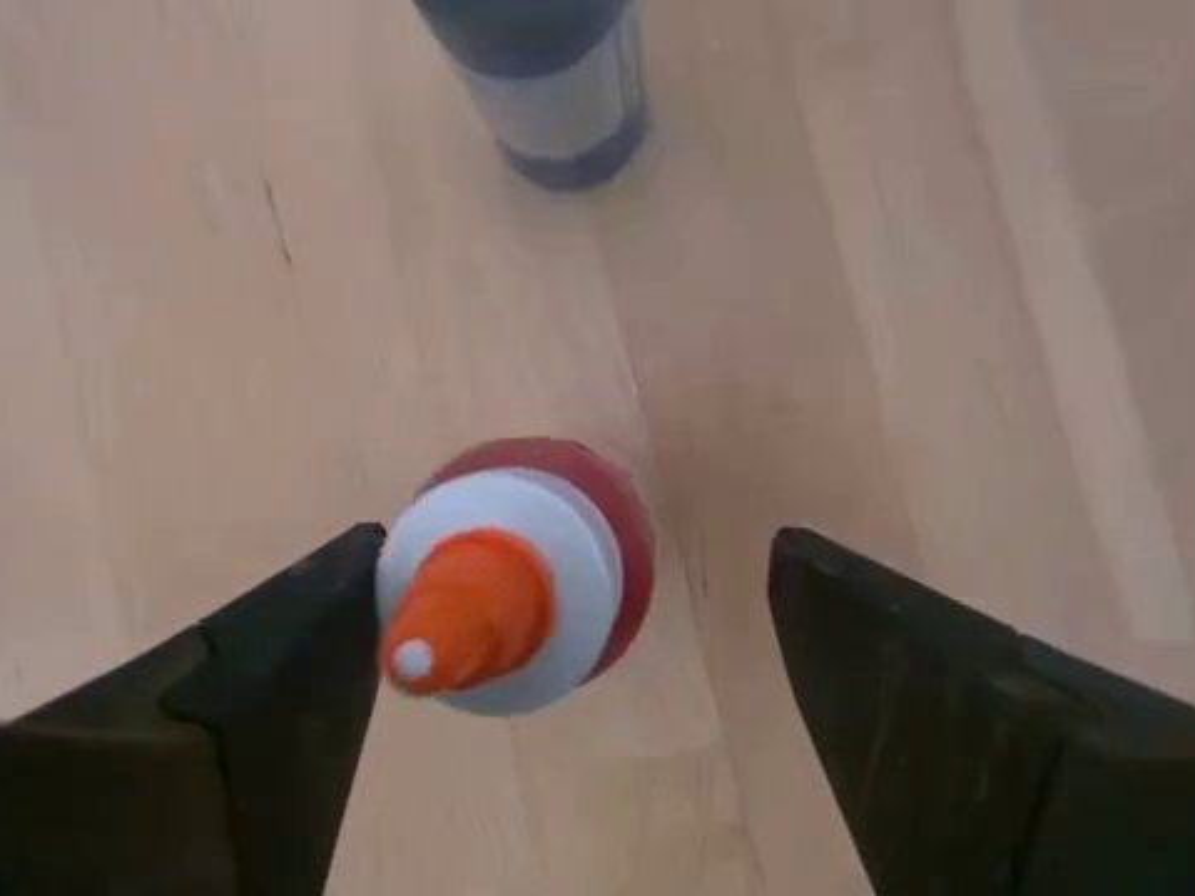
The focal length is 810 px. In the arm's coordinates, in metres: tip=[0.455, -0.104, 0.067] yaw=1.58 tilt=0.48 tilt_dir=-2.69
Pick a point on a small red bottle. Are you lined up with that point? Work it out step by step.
Small red bottle: at (524, 578)
Where the gripper would land: (586, 581)
Error right in the image ≈ -0.003 m
Error up in the image ≈ 0.003 m
Image right, in the arm's axes = (cos(yaw), sin(yaw)) = (cos(1.58), sin(1.58)) = (-0.009, 1.000)
Image up, in the arm's axes = (-sin(yaw), cos(yaw)) = (-1.000, -0.009)
Move = error right × image right + error up × image up = -0.003 × (-0.009, 1.000) + 0.003 × (-1.000, -0.009) = (-0.003, -0.003) m
New position = tip + move = (0.455, -0.104) + (-0.003, -0.003) = (0.452, -0.107) m
Distance to move = √((-0.003)² + (-0.003)²) = 0.004 m
Lined up (within 0.02 m)? 0.004 < 0.02, so yes
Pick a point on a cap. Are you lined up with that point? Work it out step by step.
Cap: at (459, 538)
Where the gripper would land: (586, 581)
Error right in the image ≈ -0.010 m
Error up in the image ≈ 0.007 m
Image right, in the arm's axes = (cos(yaw), sin(yaw)) = (cos(1.58), sin(1.58)) = (-0.009, 1.000)
Image up, in the arm's axes = (-sin(yaw), cos(yaw)) = (-1.000, -0.009)
Move = error right × image right + error up × image up = -0.010 × (-0.009, 1.000) + 0.007 × (-1.000, -0.009) = (-0.007, -0.010) m
New position = tip + move = (0.455, -0.104) + (-0.007, -0.010) = (0.448, -0.114) m
Distance to move = √((-0.007)² + (-0.010)²) = 0.012 m
Lined up (within 0.02 m)? 0.012 < 0.02, so yes
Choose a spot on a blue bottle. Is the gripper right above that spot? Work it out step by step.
Blue bottle: at (536, 90)
Where the gripper would land: (586, 581)
Error right in the image ≈ -0.009 m
Error up in the image ≈ 0.079 m
Image right, in the arm's axes = (cos(yaw), sin(yaw)) = (cos(1.58), sin(1.58)) = (-0.009, 1.000)
Image up, in the arm's axes = (-sin(yaw), cos(yaw)) = (-1.000, -0.009)
Move = error right × image right + error up × image up = -0.009 × (-0.009, 1.000) + 0.079 × (-1.000, -0.009) = (-0.079, -0.010) m
New position = tip + move = (0.455, -0.104) + (-0.079, -0.010) = (0.376, -0.114) m
Distance to move = √((-0.079)² + (-0.010)²) = 0.080 m
Lined up (within 0.02 m)? 0.080 ≥ 0.02, so no
